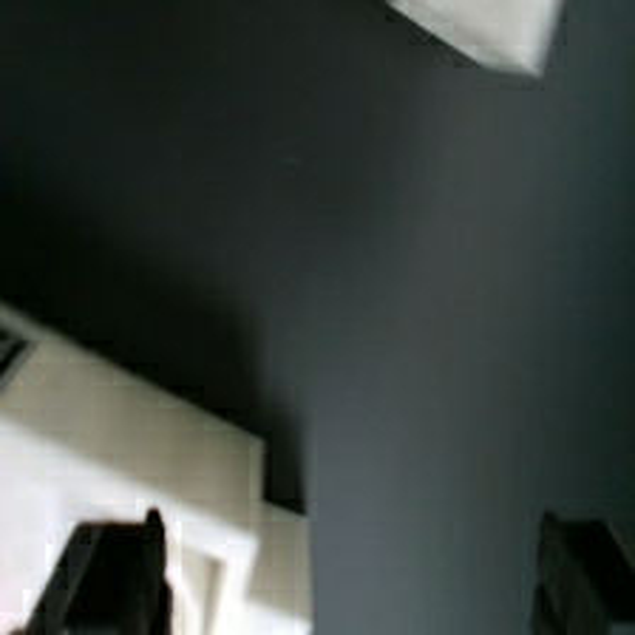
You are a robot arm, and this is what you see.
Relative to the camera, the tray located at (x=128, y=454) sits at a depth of 5 in.
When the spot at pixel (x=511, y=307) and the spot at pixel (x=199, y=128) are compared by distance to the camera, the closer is the spot at pixel (x=199, y=128).
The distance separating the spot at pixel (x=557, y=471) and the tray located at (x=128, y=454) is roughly 6 in.
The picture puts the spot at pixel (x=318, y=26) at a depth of 5 in.
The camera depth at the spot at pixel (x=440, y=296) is 6 in.
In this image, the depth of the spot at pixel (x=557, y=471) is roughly 6 in.
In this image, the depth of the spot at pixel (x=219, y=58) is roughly 5 in.
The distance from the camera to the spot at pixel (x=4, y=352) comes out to 5 in.
